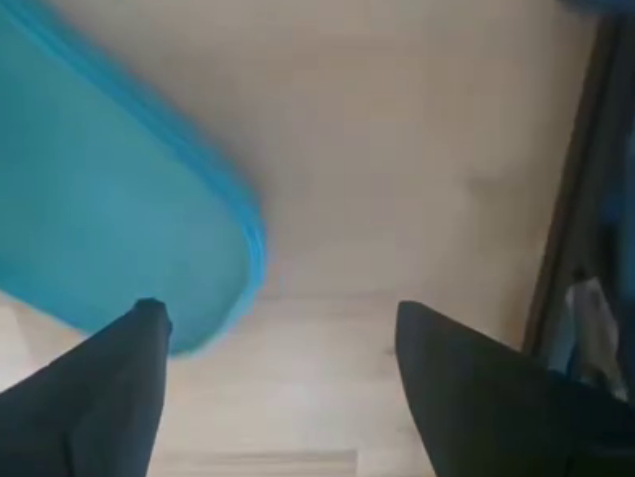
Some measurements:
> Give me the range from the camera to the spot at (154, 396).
Approximately 8.8 centimeters.
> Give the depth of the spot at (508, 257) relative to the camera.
Approximately 21.7 centimeters.
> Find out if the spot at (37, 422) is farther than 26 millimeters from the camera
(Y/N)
Y.
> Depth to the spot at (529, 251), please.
Approximately 21.6 centimeters.
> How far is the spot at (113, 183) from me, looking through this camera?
Approximately 18.7 centimeters.
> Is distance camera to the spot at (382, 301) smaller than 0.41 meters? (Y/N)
Y.
